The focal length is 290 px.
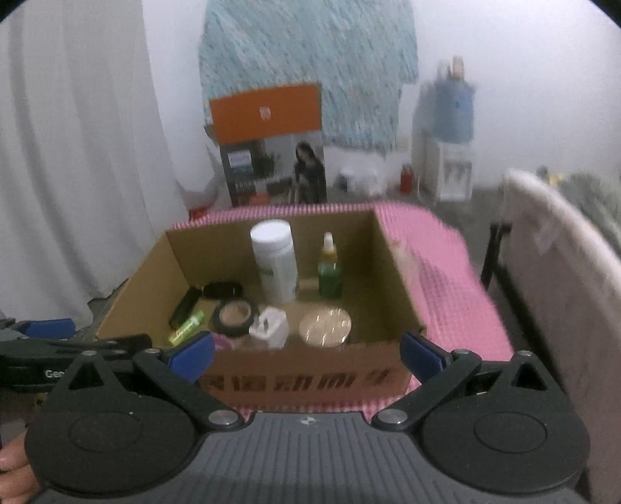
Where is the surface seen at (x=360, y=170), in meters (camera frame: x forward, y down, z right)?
(1.771, -0.598, 0.334)

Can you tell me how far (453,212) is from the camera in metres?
1.48

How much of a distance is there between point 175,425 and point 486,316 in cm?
38.7

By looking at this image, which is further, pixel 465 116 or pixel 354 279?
pixel 465 116

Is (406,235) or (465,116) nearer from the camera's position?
(406,235)

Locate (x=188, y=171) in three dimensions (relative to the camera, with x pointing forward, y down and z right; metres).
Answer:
(1.438, -0.506, -0.656)

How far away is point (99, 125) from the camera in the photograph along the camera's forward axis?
38.57 inches

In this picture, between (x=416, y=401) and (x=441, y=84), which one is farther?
(x=441, y=84)

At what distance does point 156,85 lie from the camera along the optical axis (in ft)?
3.46

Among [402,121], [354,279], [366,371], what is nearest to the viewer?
[366,371]

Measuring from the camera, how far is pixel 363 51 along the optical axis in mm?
1319

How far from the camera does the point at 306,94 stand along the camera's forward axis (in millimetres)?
968

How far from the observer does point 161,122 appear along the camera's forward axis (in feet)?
3.74

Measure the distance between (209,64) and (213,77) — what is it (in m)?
0.09

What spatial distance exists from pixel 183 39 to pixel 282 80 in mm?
663

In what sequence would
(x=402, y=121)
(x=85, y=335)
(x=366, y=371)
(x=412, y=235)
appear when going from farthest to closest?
(x=402, y=121), (x=85, y=335), (x=412, y=235), (x=366, y=371)

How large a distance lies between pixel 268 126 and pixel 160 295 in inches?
35.57

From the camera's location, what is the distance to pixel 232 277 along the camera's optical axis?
1.394ft

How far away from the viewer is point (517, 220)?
0.59 meters

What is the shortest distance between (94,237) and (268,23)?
148.1cm

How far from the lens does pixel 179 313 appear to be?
372mm

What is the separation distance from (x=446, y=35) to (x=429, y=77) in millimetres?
322

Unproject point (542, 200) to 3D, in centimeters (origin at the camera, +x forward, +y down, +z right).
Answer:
(45.4, -13.4, 49.1)
